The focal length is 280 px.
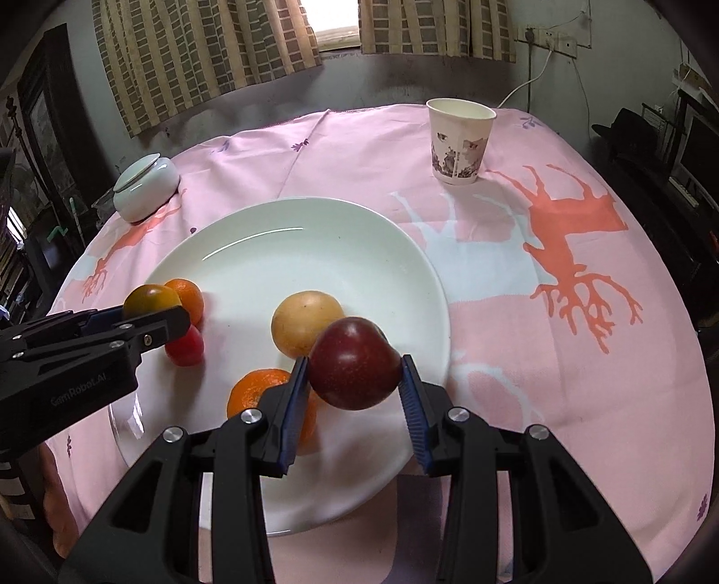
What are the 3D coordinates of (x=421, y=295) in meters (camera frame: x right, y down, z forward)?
(0.040, 0.001, 0.163)

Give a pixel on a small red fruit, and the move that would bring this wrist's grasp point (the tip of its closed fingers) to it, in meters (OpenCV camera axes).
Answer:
(185, 347), offset (-0.116, 0.000, 0.030)

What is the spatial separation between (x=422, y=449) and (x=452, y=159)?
0.861 feet

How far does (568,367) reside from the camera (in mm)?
131

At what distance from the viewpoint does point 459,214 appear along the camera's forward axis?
232 millimetres

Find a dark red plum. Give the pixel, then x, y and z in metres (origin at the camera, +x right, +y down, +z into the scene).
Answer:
[354,363], at (0.000, 0.026, 0.100)

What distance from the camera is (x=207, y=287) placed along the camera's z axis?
22.1 cm

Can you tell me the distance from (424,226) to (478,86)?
2.870ft

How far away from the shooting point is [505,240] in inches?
7.91

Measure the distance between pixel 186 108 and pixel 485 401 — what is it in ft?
4.192

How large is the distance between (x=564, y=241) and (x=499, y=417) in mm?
160

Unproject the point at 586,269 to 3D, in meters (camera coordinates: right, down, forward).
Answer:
(0.186, -0.020, 0.165)

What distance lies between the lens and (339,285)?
0.200 metres

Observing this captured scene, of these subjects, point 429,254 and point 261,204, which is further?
point 261,204

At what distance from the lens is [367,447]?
0.126 meters

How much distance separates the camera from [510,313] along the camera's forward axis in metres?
0.164

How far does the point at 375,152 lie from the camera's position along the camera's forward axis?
33.2cm

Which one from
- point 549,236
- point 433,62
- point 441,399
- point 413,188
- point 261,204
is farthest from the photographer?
point 433,62

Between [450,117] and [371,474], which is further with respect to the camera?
[450,117]
